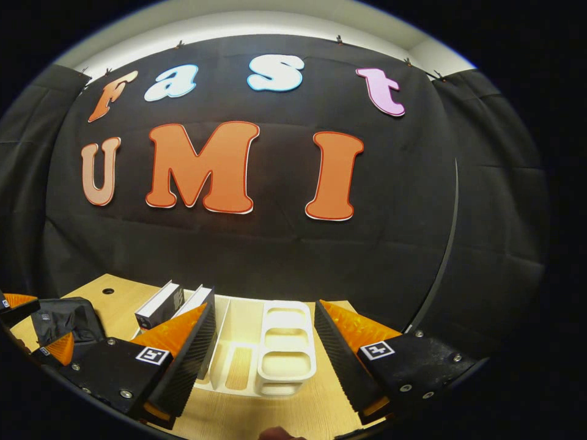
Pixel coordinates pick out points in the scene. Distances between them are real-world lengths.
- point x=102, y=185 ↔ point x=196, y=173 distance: 16 in
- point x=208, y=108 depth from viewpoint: 18 in
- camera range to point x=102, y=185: 17 in
